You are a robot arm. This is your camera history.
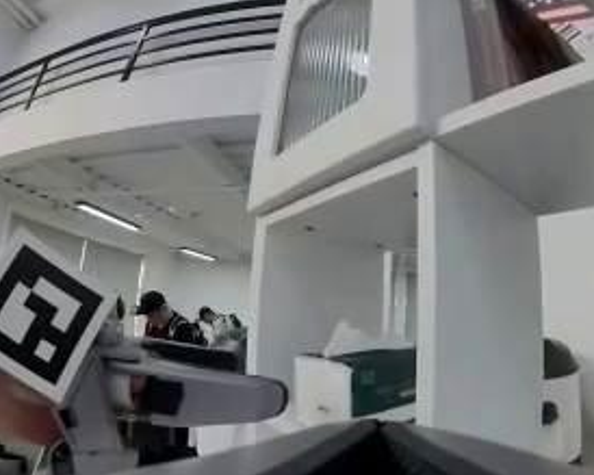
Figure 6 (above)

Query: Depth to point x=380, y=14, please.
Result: 28.6cm
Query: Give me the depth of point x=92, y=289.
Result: 16.7cm
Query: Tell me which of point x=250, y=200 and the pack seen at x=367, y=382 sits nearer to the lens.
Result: the pack seen at x=367, y=382
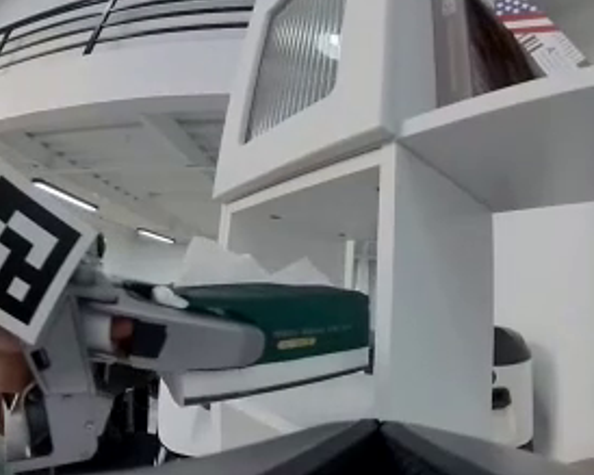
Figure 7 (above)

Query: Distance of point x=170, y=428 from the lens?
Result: 92.4cm
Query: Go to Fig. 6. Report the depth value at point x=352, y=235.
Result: 45.1cm
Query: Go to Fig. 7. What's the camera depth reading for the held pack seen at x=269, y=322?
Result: 21.6cm
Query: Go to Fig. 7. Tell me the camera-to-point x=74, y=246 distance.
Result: 15.4cm
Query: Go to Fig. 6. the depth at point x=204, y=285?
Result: 645.5cm
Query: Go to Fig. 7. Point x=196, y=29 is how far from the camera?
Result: 248.1cm
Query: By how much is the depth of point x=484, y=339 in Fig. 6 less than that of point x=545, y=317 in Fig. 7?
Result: 72.1cm
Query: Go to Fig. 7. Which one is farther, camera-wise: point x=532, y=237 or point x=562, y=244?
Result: point x=532, y=237
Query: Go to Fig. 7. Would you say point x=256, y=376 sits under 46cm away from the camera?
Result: yes
